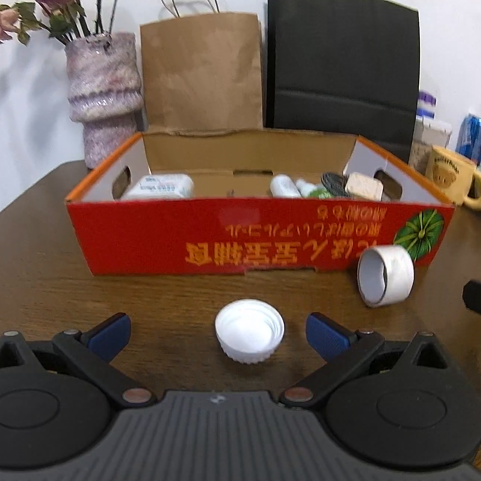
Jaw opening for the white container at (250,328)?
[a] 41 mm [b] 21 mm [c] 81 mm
[a]
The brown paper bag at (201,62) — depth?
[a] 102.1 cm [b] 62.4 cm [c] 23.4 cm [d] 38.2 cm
[d]
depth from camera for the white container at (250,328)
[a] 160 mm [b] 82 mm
[a]
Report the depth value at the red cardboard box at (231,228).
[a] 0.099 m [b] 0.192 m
[b]
